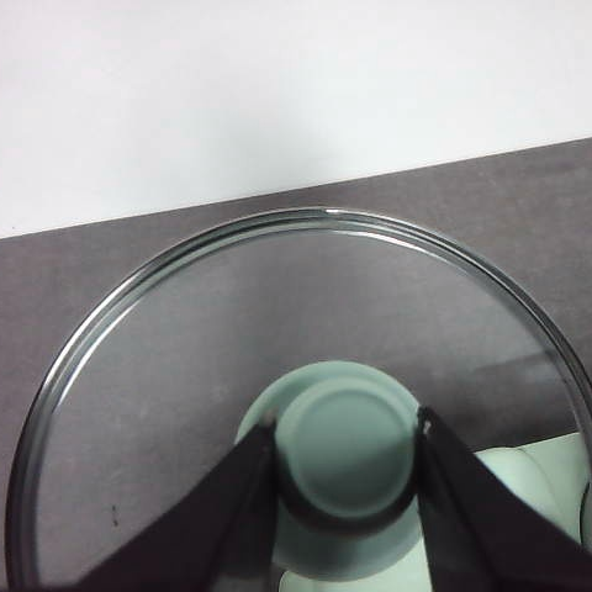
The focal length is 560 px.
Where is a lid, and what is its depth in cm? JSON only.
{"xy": [149, 389], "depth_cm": 47.0}
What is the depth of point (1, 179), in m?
0.481
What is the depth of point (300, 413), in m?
0.108
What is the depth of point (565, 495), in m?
0.397
